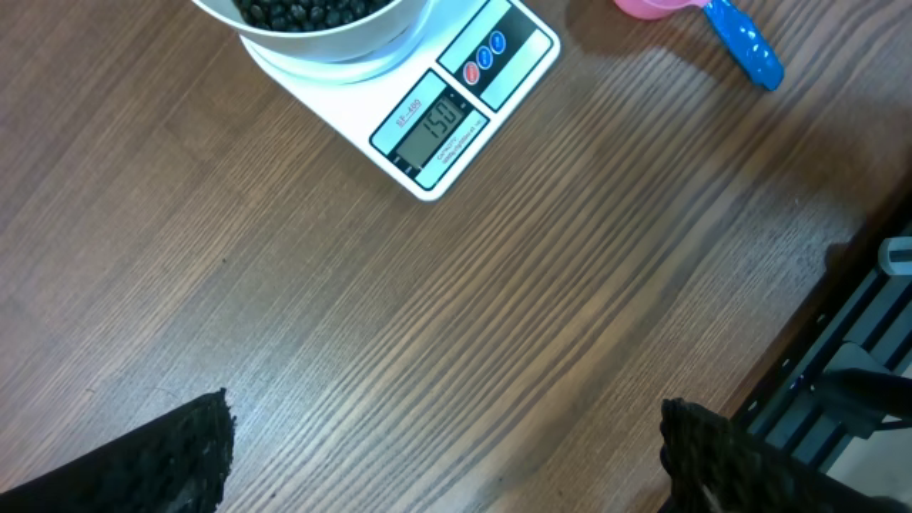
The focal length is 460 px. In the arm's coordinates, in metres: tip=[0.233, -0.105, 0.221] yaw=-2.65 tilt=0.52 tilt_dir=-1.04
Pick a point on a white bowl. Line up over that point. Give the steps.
White bowl: pixel (334, 44)
Where the gripper would land: (465, 326)
Gap right in the picture ≈ -0.072 m
Gap up in the picture ≈ 0.160 m
Picture right, in the arm's axes = (cos(yaw), sin(yaw)) = (cos(-2.65), sin(-2.65)) = (-0.882, -0.472)
Picture up, in the arm's axes = (-sin(yaw), cos(yaw)) = (0.472, -0.882)
Move = gap right * picture right + gap up * picture up = -0.072 * (-0.882, -0.472) + 0.160 * (0.472, -0.882) = (0.139, -0.107) m
Goal = tip + move = (0.233, -0.105) + (0.139, -0.107) = (0.372, -0.212) m
Length of the move = sqrt(0.139^2 + (-0.107)^2) = 0.175 m
Lined up before the move (within 0.02 m)? 0.175 >= 0.02, so no
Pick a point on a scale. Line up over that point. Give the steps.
Scale: pixel (419, 100)
Where the gripper would land: (465, 326)
Gap right in the picture ≈ -0.032 m
Gap up in the picture ≈ 0.154 m
Picture right, in the arm's axes = (cos(yaw), sin(yaw)) = (cos(-2.65), sin(-2.65)) = (-0.882, -0.472)
Picture up, in the arm's axes = (-sin(yaw), cos(yaw)) = (0.472, -0.882)
Move = gap right * picture right + gap up * picture up = -0.032 * (-0.882, -0.472) + 0.154 * (0.472, -0.882) = (0.101, -0.121) m
Goal = tip + move = (0.233, -0.105) + (0.101, -0.121) = (0.334, -0.226) m
Length of the move = sqrt(0.101^2 + (-0.121)^2) = 0.158 m
Lined up before the move (within 0.02 m)? 0.158 >= 0.02, so no
